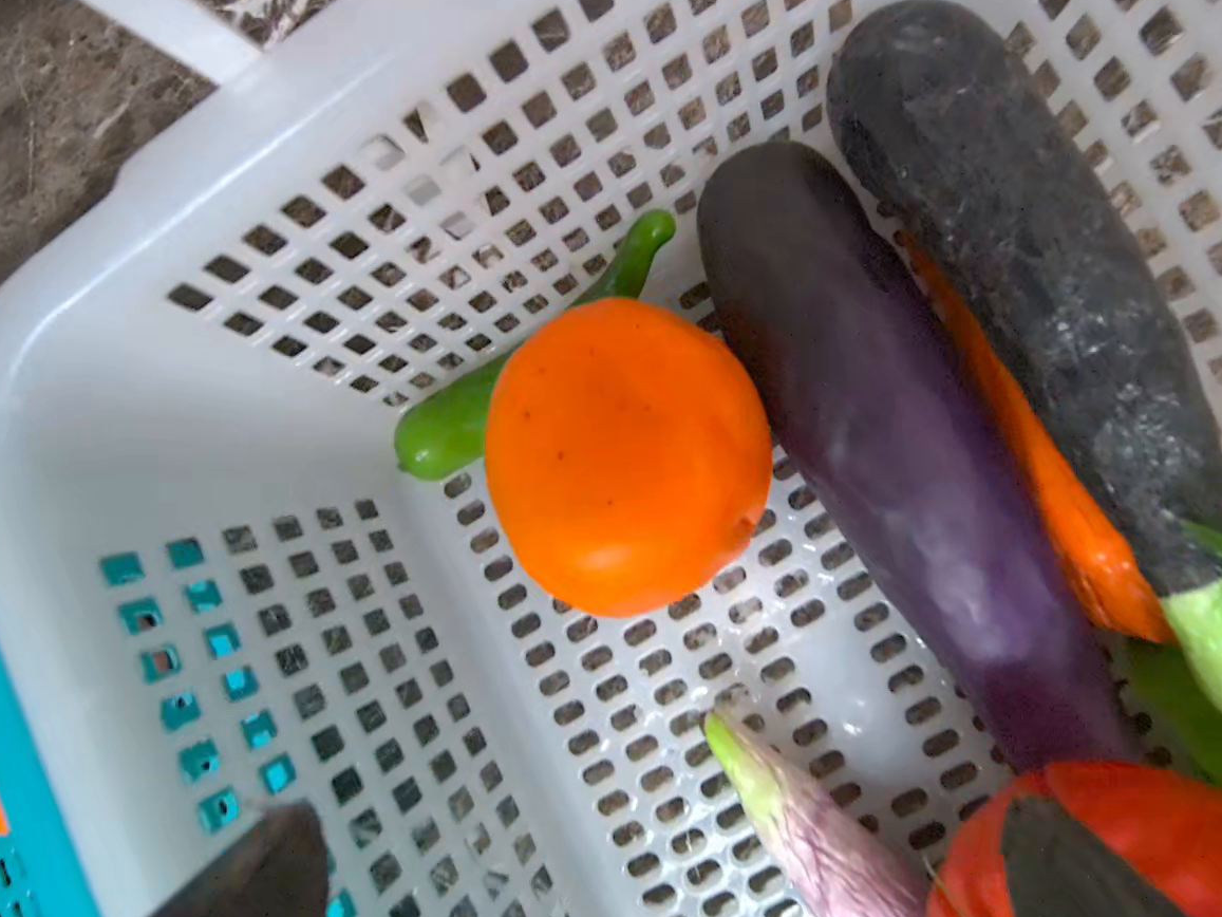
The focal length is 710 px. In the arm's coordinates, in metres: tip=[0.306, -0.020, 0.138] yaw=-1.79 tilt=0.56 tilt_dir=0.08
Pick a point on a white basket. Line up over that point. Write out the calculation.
White basket: pixel (91, 375)
Going straight down, the gripper lands at: (732, 640)
Offset right in the picture ~ -0.127 m
Offset up in the picture ~ 0.067 m
Picture right, in the arm's axes = (cos(yaw), sin(yaw)) = (cos(-1.79), sin(-1.79)) = (-0.217, -0.976)
Picture up, in the arm's axes = (-sin(yaw), cos(yaw)) = (0.976, -0.217)
Move = offset right * picture right + offset up * picture up = -0.127 * (-0.217, -0.976) + 0.067 * (0.976, -0.217) = (0.093, 0.109) m
New position = tip + move = (0.306, -0.020) + (0.093, 0.109) = (0.399, 0.089) m
Length of the move = sqrt(0.093**2 + 0.109**2) = 0.143 m
Lined up to begin with (within 0.02 m)? 0.143 >= 0.02, so no
